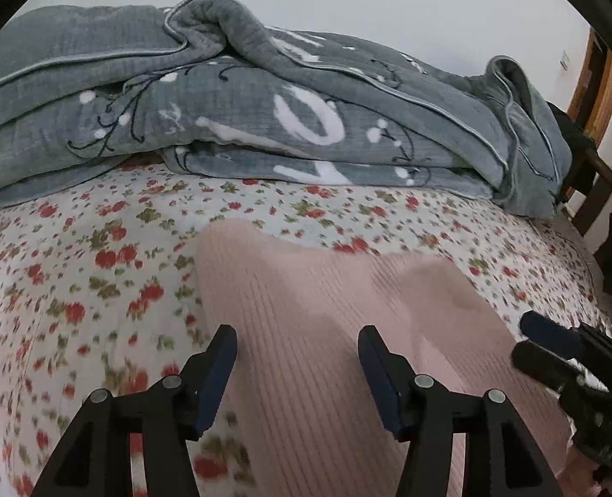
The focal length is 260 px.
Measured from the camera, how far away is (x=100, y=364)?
12.3cm

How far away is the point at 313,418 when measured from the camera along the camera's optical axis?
0.311ft

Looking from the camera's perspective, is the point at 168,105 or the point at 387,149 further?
the point at 387,149

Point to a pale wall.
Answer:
(387, 1)

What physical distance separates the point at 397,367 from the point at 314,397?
41mm

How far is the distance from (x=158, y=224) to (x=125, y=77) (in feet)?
0.60

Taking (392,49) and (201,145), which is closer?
(201,145)

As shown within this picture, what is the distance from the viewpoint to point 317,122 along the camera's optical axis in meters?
0.28

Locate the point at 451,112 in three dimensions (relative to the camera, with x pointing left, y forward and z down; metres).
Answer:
(-0.231, 0.330, -0.219)

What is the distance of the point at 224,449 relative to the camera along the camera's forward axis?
11.1 centimetres

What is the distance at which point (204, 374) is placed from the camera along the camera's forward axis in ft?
0.25

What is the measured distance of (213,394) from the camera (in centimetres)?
7.7

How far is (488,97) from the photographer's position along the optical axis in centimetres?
42.1

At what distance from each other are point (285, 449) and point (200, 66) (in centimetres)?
33.8

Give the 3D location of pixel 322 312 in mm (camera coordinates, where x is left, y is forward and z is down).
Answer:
(-9, 147, 36)

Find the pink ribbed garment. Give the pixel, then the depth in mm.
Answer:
[323,330], 135 mm

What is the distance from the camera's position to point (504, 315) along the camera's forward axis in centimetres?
23.3

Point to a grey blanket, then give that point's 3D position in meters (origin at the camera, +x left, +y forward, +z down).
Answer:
[258, 108], at (0.049, 0.249, -0.149)

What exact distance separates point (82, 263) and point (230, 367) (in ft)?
0.61

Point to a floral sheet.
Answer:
(67, 275)
